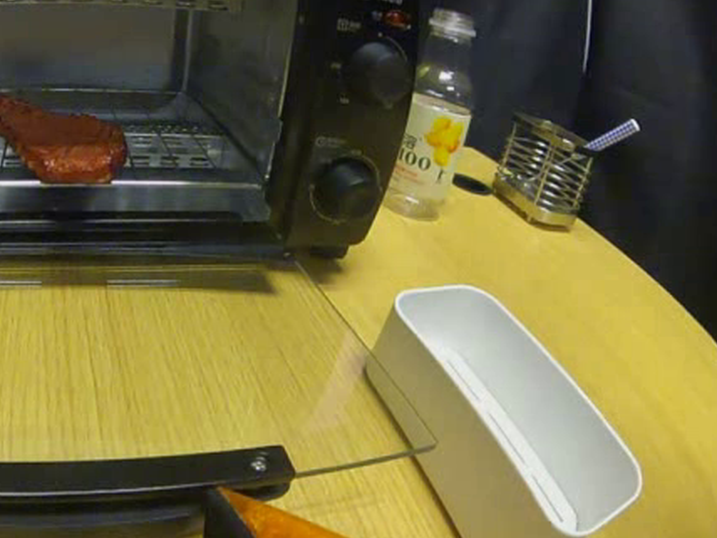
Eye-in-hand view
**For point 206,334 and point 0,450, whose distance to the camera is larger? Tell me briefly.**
Point 206,334 is the more distant one.

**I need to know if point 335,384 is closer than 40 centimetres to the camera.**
yep

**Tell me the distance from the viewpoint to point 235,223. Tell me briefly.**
Somewhere near 28.6 centimetres.

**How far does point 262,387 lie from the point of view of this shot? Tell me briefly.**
Roughly 23.1 centimetres from the viewpoint.

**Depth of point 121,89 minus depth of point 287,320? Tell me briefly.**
My estimate is 15.7 centimetres.

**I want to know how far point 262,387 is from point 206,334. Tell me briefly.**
It's about 4.5 centimetres.

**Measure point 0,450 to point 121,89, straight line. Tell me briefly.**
That's roughly 40.5 centimetres.

